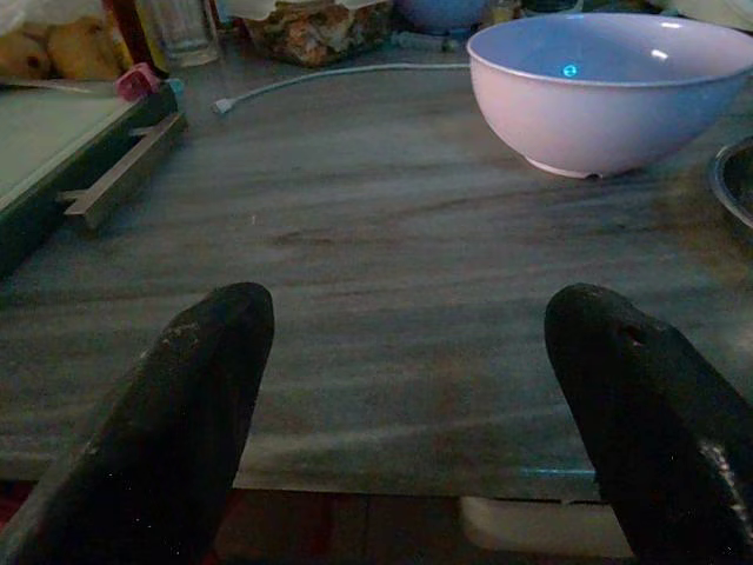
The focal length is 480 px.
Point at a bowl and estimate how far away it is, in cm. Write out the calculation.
Pixel: (435, 17)
Edge pixels: (405, 17), (481, 17)
Size in the image = 481 − 405 = 76 px
Real size ≈ 8.2 cm
Depth = focal length × real size ÷ size in the image = 480 × 8.2 ÷ 76 = 51.8 cm
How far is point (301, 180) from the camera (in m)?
0.276
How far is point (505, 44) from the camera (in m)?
0.283
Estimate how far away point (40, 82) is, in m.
0.375
